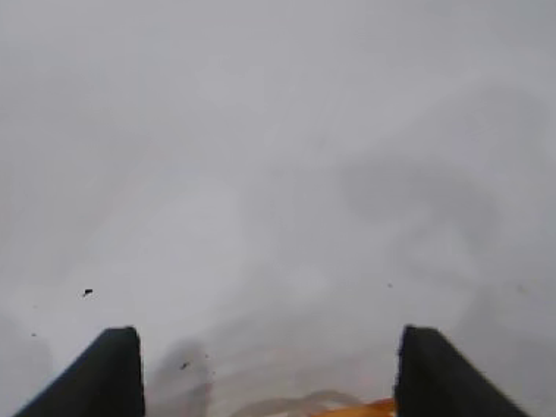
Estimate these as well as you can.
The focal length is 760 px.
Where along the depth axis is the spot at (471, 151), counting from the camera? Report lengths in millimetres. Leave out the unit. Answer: 314
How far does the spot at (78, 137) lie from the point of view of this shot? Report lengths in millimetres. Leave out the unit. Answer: 264
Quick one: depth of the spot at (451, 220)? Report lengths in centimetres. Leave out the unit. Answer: 30.0
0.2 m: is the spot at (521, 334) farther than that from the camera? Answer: yes
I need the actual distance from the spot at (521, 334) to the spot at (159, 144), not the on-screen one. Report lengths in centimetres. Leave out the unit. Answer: 15.2
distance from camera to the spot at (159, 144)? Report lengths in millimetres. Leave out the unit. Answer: 272
